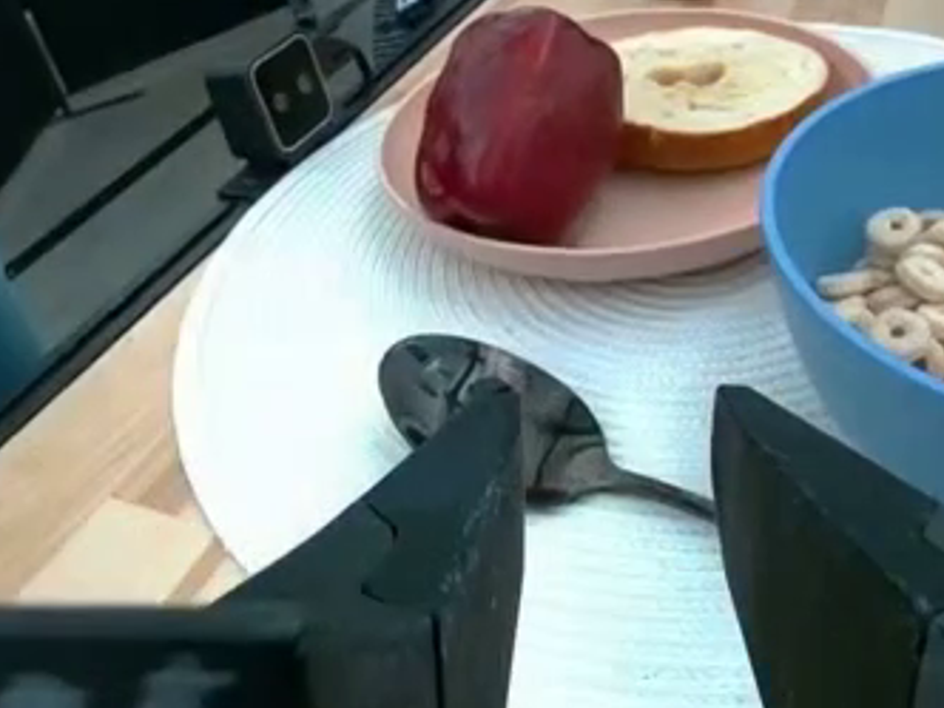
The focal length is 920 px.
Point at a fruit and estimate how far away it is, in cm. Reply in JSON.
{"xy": [524, 109], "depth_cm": 30.0}
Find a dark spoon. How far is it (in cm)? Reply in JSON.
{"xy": [436, 365], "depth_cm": 28.0}
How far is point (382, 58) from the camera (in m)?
0.518
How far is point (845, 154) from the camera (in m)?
0.246
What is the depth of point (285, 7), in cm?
340.0
